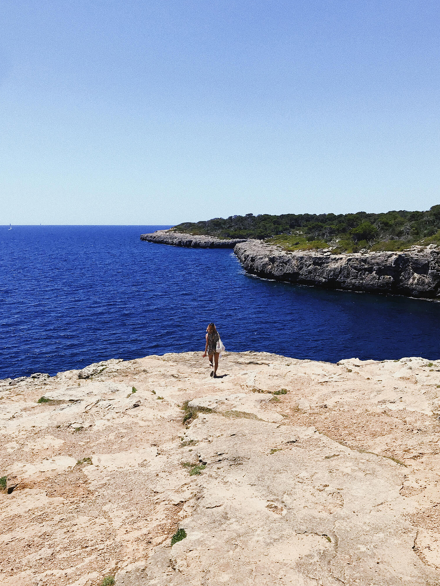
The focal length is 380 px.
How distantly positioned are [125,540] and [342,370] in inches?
516

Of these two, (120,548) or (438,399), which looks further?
(438,399)

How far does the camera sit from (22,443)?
12.4 metres

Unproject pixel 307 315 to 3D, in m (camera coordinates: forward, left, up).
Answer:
(54.14, -12.44, -3.29)

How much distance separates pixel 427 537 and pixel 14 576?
7960 millimetres

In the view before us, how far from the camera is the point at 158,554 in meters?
7.49

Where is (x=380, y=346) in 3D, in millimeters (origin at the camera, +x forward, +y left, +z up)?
(41821, -17668, -5933)

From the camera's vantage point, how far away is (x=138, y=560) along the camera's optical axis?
742cm

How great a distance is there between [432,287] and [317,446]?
62331mm

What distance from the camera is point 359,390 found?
15308mm

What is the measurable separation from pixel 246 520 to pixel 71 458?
605 cm

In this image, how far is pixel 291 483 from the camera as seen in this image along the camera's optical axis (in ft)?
31.3

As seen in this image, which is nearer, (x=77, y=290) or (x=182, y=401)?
(x=182, y=401)

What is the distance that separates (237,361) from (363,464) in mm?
12650

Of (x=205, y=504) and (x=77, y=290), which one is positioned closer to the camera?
(x=205, y=504)

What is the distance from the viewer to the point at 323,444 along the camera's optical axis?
11420 mm

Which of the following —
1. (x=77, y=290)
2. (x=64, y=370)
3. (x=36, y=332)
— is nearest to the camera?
(x=64, y=370)

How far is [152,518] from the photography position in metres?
8.71

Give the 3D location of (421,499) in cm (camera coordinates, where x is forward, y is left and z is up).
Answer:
(862, -453, -465)

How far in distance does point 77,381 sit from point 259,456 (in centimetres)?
1258

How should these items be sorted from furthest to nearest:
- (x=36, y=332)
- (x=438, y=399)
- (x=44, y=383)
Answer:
(x=36, y=332) > (x=44, y=383) > (x=438, y=399)

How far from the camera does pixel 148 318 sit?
165 feet

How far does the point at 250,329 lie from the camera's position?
1829 inches
